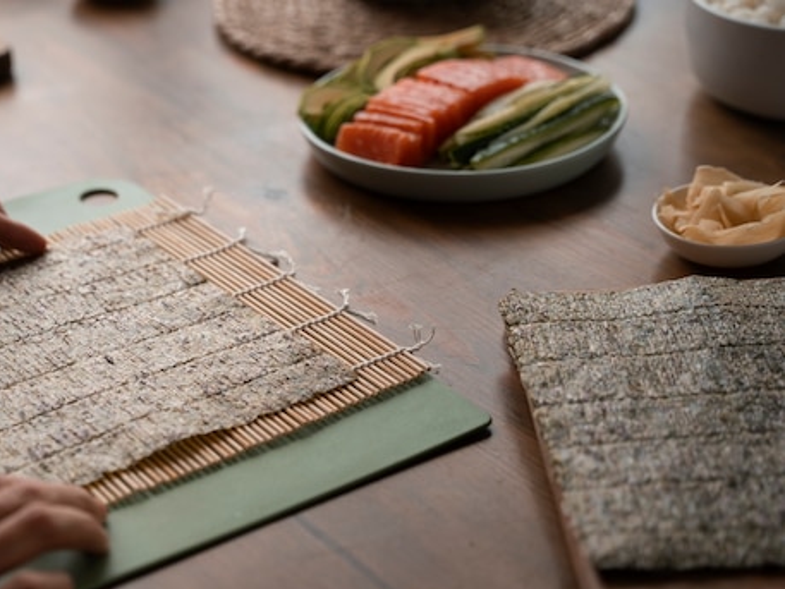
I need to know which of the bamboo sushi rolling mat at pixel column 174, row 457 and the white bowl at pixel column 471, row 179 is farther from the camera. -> The white bowl, by depth.
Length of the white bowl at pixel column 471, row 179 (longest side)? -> close to 163 mm
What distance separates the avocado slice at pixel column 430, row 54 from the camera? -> It's 1132 mm away.
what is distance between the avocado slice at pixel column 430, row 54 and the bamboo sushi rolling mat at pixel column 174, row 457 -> Straight line: 404 mm.
